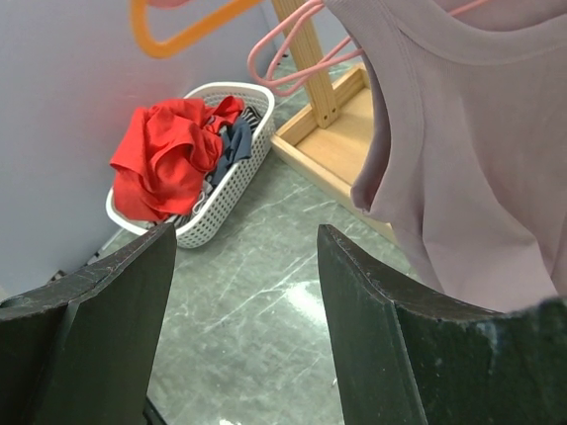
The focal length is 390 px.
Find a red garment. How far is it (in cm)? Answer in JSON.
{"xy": [169, 147], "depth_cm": 59.2}
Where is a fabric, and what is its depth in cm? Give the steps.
Pixel: (237, 135)
Opposite edges: (222, 150), (249, 157)
Size in pixels = √((249 − 222)² + (157 − 150)²) = 28 px
True size ≈ 4.8 cm
Depth = focal length × true size ÷ size in pixels = 390 × 4.8 ÷ 28 = 66.9 cm
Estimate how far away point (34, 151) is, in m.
0.67
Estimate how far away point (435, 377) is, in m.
0.06
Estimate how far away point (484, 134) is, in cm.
32.1
